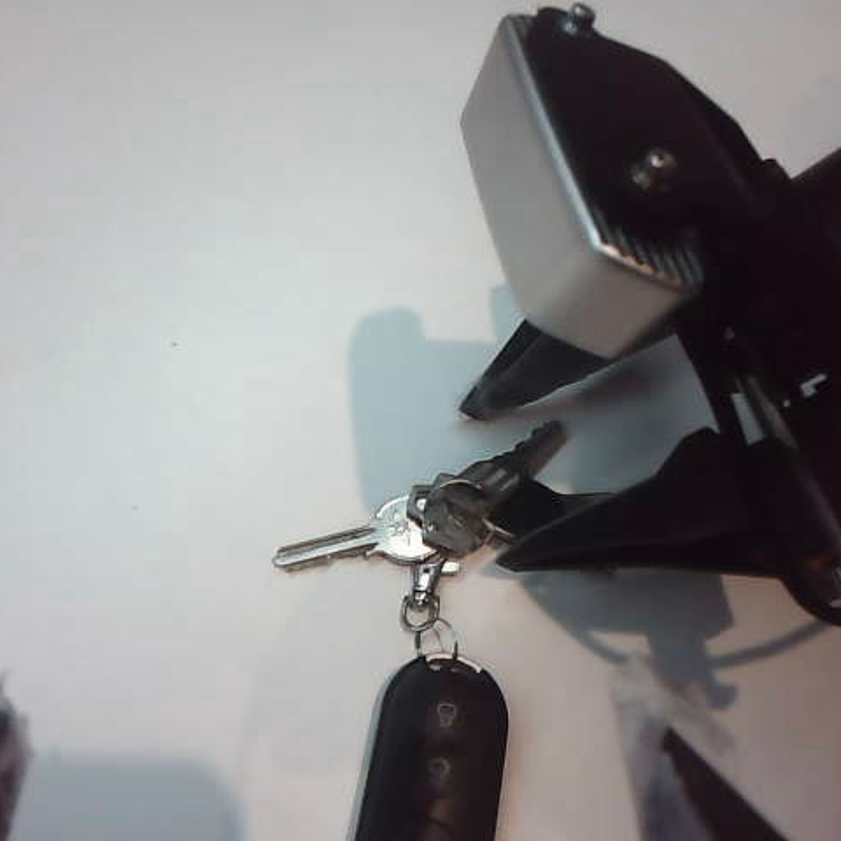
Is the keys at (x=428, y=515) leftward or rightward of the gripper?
right
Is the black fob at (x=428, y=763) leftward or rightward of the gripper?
right
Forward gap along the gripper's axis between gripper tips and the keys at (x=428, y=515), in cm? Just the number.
13
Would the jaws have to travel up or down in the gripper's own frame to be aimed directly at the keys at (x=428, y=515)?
down
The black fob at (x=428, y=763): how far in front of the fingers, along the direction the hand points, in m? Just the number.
0.07
